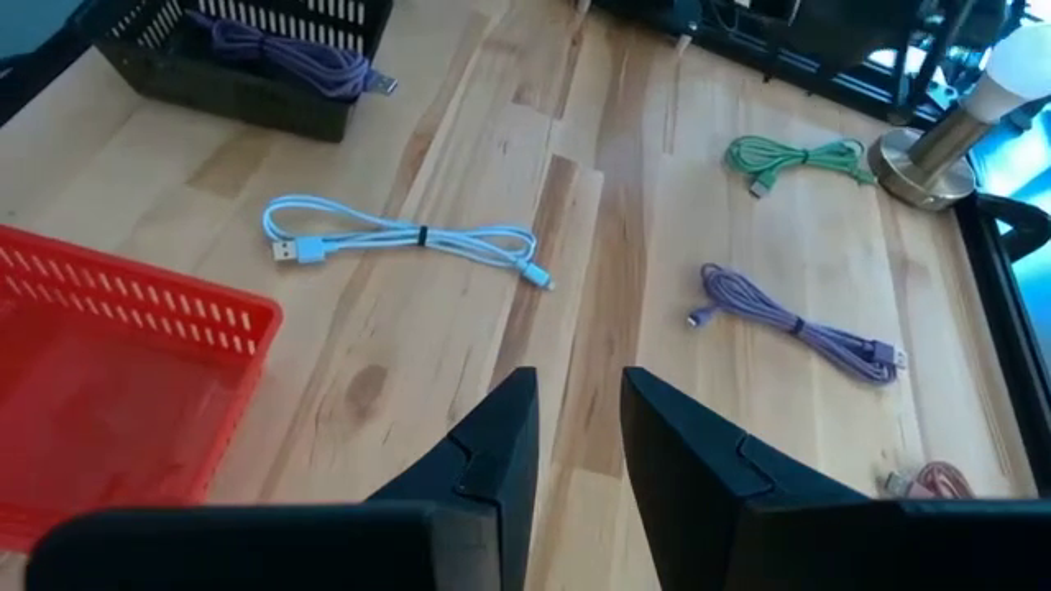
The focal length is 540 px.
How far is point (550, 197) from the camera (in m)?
0.395
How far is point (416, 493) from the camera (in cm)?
6.0
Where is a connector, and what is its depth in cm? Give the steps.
Pixel: (304, 248)
Edges: (273, 250), (325, 250)
Span in pixels = 325 − 273 = 52 px
Physical span ≈ 2.9 cm
Distance from the camera = focal length × physical span / span in pixels = 540 × 2.9 / 52 = 30.1 cm
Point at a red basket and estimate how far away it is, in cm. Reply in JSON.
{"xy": [137, 343], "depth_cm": 27.0}
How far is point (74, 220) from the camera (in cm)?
29.2
